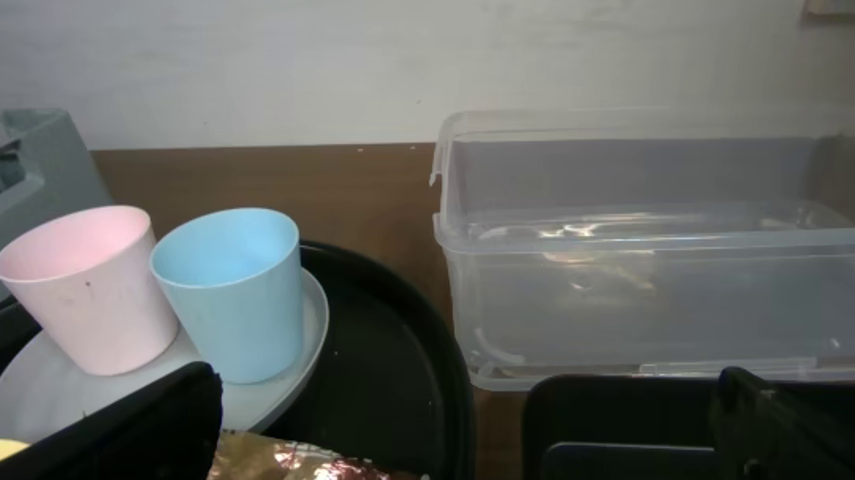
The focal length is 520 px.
Figure out whether the pink cup @ (81, 306) lies left or right of the hand.

left

Is the separation between the round black tray @ (380, 409) and the tool tip below 20 inches?

yes

Where is the gold foil wrapper @ (262, 463) left-right relative to the gripper fingers, and how far, in inches?

left: 3.7 inches

